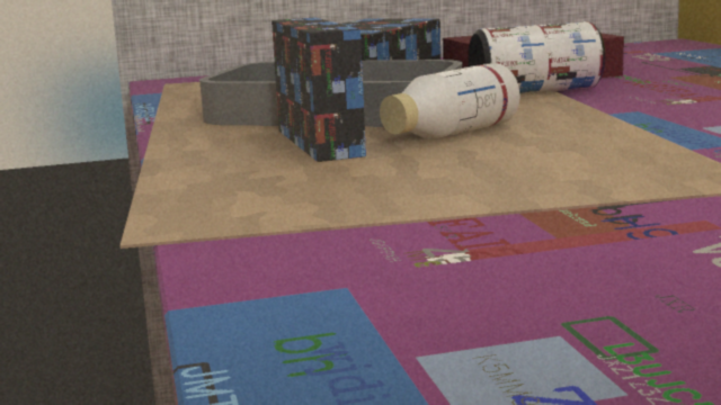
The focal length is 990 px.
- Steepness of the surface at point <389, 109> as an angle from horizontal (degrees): 90
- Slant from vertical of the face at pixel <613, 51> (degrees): 0
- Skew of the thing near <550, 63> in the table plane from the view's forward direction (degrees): 80
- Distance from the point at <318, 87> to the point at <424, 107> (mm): 92
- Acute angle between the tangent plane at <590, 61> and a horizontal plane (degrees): 87
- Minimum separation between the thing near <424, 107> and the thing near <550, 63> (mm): 96
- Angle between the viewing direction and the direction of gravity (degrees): 75
